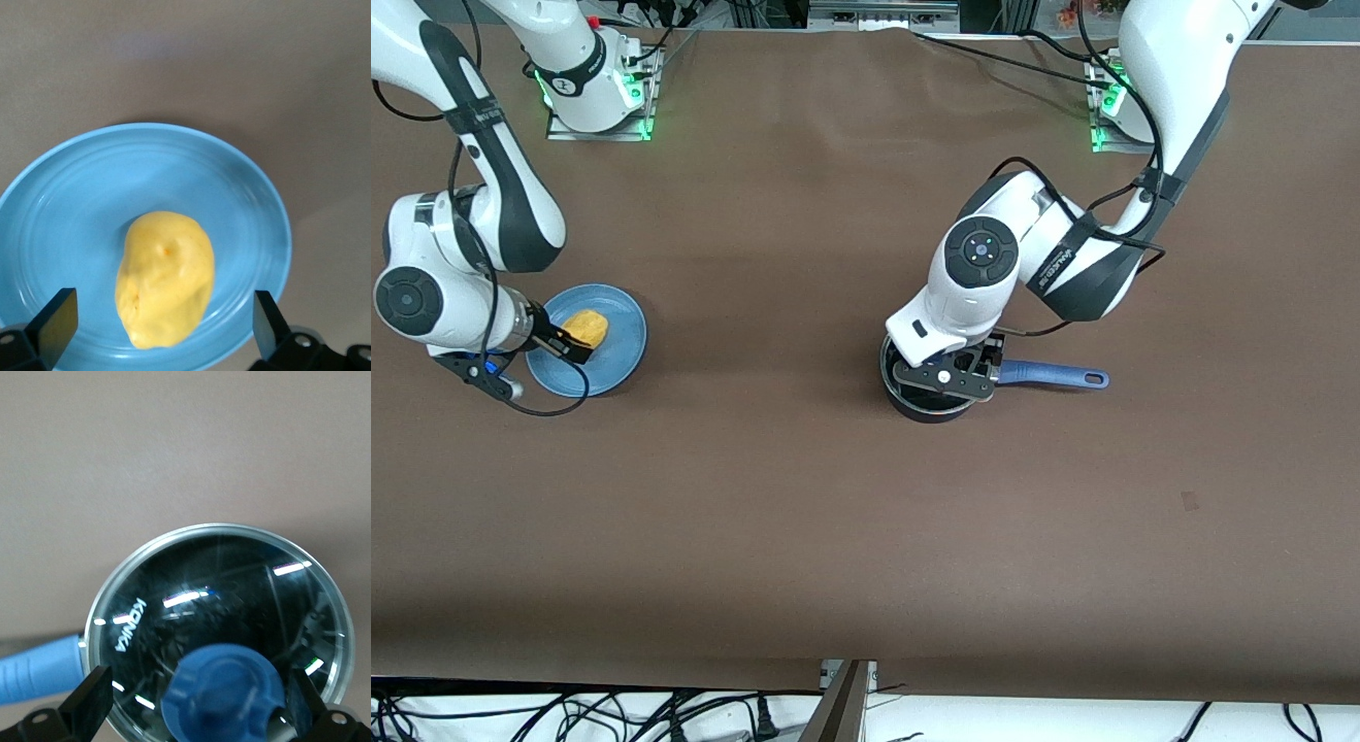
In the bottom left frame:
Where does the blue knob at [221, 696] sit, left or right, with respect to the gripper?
For the blue knob at [221, 696], it's right.
